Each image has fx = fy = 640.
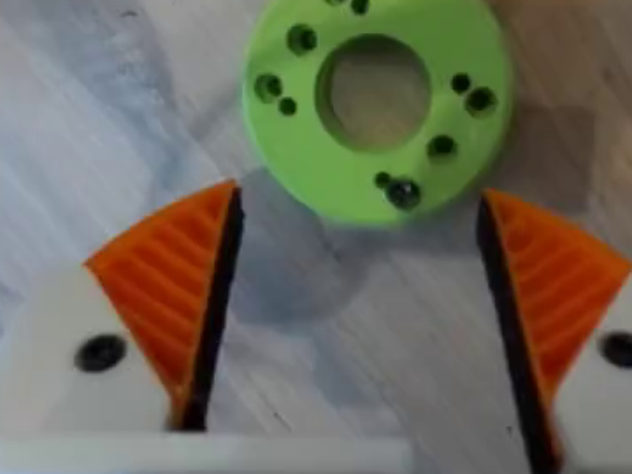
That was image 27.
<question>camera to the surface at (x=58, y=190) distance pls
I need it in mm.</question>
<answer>260 mm.</answer>
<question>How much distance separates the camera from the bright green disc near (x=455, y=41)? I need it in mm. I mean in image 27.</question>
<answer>192 mm.</answer>
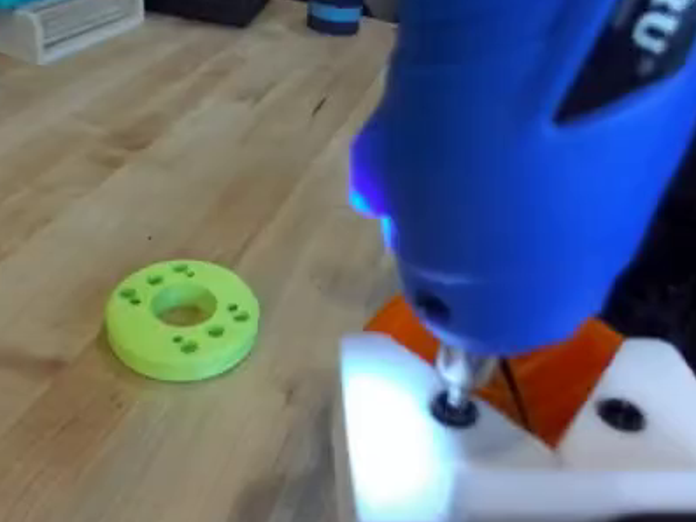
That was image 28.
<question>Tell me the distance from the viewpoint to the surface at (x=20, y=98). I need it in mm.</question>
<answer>583 mm.</answer>
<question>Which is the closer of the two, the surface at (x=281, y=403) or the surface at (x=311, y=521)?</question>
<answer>The surface at (x=311, y=521).</answer>
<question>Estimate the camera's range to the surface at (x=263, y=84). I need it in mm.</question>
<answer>692 mm.</answer>
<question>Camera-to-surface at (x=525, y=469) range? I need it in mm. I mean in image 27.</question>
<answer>253 mm.</answer>
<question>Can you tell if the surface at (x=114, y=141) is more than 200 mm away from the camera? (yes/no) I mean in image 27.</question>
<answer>Yes.</answer>
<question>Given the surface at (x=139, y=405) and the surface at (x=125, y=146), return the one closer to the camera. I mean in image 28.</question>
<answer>The surface at (x=139, y=405).</answer>
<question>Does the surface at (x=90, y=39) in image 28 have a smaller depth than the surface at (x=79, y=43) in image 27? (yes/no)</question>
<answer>No.</answer>
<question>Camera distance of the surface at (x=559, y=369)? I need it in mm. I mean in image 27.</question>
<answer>143 mm.</answer>
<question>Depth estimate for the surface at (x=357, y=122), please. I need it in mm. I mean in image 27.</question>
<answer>224 mm.</answer>
